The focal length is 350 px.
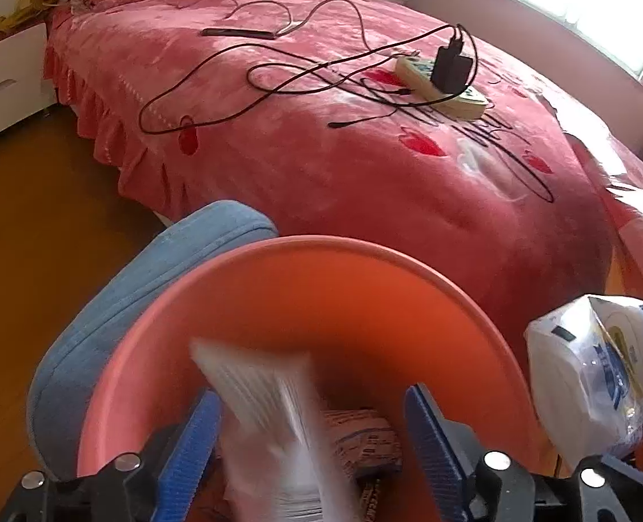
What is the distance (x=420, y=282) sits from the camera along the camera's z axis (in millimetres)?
194

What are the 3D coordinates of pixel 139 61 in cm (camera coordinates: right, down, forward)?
(-32.2, -37.5, 50.0)

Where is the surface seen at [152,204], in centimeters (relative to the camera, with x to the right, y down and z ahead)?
(-31.7, -11.5, 60.4)

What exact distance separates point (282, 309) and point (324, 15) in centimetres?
97.1

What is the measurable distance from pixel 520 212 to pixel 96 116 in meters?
0.861

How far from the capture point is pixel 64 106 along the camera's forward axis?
45.01 inches

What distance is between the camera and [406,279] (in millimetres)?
195

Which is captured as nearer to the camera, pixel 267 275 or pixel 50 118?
pixel 267 275

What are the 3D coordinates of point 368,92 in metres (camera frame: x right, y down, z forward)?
(0.063, -0.228, 0.430)

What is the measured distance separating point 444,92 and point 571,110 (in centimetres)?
82.1

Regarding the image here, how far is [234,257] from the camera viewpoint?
0.541 feet

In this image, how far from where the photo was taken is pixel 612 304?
9.4 cm

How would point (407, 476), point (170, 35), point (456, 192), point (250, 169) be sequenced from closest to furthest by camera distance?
1. point (407, 476)
2. point (456, 192)
3. point (250, 169)
4. point (170, 35)

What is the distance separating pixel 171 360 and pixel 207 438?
0.226ft

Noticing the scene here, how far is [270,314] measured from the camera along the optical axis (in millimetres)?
202

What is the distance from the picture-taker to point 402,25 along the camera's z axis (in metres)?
0.913

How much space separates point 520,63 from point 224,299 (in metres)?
1.880

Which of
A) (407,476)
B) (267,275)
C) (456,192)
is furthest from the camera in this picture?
(456,192)

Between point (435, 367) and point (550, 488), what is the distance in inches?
5.84

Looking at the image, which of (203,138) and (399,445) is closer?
(399,445)

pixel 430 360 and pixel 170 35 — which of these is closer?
pixel 430 360

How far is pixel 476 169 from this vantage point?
0.354 m

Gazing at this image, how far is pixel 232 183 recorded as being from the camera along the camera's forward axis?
0.398 m
